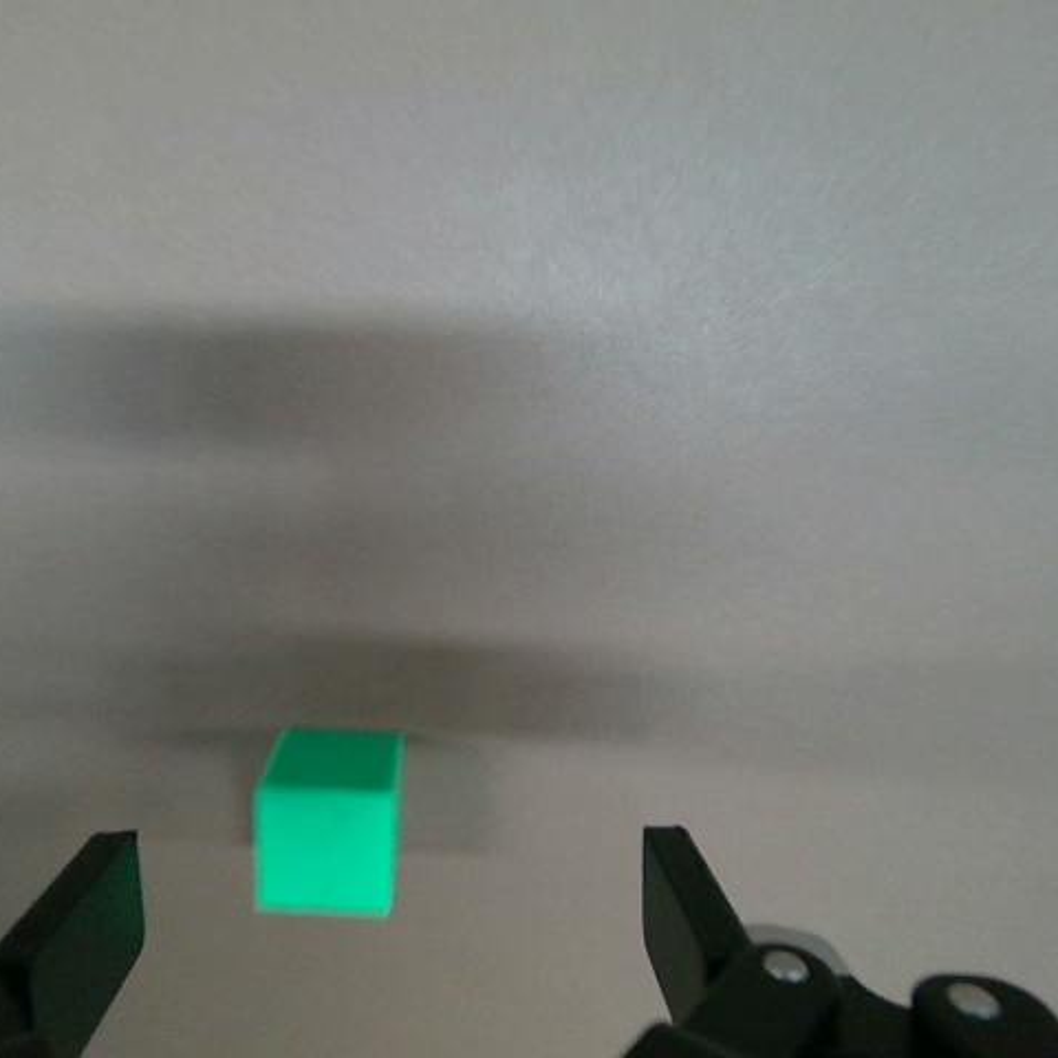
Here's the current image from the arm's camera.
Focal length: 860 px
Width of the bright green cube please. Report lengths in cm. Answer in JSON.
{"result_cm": 3.6}
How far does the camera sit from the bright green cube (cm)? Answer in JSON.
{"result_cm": 21.4}
